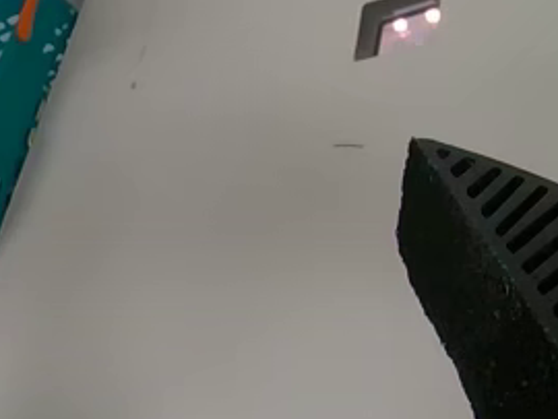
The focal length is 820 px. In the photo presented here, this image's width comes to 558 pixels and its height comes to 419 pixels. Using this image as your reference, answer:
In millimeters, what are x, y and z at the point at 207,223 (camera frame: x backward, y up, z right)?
(-588, -10, -53)

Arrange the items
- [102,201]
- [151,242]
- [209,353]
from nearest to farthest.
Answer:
[209,353], [151,242], [102,201]

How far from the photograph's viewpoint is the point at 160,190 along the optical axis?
0.634m

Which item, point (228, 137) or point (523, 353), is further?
point (228, 137)

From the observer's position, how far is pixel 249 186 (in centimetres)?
58.1

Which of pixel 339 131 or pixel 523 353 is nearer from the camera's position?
pixel 523 353

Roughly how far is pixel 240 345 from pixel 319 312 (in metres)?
0.059

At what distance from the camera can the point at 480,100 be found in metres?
0.504

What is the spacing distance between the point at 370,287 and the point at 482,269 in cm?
39.5

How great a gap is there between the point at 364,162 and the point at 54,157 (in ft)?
1.094

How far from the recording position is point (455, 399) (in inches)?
17.00

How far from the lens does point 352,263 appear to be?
504 mm

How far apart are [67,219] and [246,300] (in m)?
0.226

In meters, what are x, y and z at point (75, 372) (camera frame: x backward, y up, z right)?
(-0.599, -0.122, -0.153)

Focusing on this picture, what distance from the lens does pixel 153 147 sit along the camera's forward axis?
663 millimetres

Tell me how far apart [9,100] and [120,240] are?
21.5cm

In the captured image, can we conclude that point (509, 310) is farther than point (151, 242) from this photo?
No

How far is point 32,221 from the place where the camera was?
71.6cm

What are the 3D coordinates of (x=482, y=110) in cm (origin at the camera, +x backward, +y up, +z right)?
(-50.0, 6.0, 12.0)

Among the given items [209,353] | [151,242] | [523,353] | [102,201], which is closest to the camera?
[523,353]

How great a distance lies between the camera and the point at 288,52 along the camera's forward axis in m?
0.620

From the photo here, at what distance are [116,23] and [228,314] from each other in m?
0.369

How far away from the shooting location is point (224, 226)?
578 millimetres
